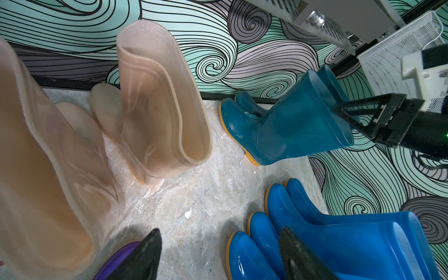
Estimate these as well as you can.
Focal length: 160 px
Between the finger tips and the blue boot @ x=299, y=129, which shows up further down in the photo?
the finger tips
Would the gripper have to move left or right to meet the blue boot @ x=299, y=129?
right
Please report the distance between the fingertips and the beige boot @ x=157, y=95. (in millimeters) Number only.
144
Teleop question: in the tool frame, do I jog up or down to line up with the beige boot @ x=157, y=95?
up
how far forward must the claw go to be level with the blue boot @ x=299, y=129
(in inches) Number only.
11
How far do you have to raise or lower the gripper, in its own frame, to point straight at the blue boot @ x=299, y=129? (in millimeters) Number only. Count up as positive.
-49
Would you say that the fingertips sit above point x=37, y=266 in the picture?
yes
